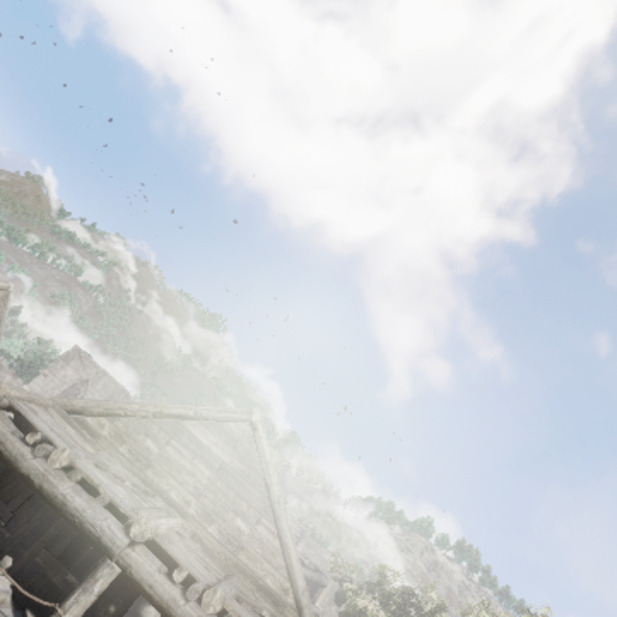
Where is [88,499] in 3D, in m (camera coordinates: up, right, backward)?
(-3.69, -4.29, -11.04)

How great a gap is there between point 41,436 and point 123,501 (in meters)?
2.23

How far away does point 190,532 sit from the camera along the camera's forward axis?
12.9m

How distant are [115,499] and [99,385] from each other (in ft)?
115

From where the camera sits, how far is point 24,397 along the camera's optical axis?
12.8 metres

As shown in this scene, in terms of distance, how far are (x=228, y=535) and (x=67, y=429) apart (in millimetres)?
4605

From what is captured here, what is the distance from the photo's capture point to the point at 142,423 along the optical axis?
47.2 ft

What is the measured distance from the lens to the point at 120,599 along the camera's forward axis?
11.8 meters

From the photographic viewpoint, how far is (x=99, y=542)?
34.7ft

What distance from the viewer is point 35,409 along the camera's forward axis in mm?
12866

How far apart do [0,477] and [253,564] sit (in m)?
6.23

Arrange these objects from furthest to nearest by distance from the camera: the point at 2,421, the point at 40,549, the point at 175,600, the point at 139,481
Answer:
1. the point at 139,481
2. the point at 40,549
3. the point at 2,421
4. the point at 175,600

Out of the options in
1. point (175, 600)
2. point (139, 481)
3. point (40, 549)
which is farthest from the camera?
point (139, 481)

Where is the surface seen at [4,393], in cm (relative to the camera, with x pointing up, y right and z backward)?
(-179, -651, -1200)

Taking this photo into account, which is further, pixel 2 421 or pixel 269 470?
pixel 269 470

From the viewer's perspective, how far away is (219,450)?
46.6 feet

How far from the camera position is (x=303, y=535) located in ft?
108

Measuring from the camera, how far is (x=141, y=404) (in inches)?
570

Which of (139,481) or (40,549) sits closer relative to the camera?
(40,549)

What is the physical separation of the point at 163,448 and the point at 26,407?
3361 mm

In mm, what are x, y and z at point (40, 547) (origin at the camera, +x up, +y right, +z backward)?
(-5153, -5825, -12402)

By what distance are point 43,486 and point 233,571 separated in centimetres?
464
